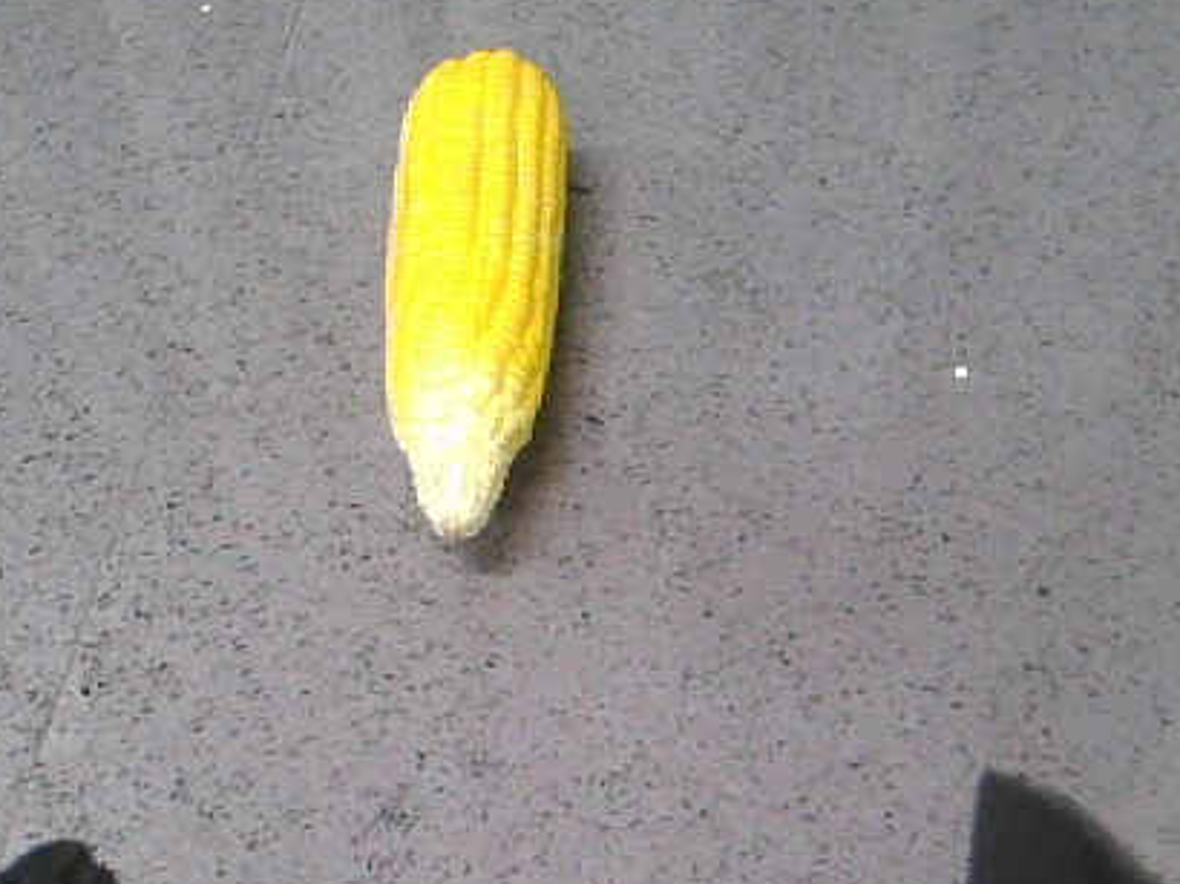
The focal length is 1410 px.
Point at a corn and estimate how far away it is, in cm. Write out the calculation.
Position in the image: (482, 174)
Edge pixels: (387, 287), (557, 301)
Size in pixels = √((557 - 387)² + (301 - 287)²) = 171 px
Real size ≈ 4.5 cm
Distance from the camera = focal length · real size / size in pixels = 1410 · 4.5 / 171 = 37.1 cm
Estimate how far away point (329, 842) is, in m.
0.310
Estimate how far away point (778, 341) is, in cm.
41.5
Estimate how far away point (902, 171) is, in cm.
46.8
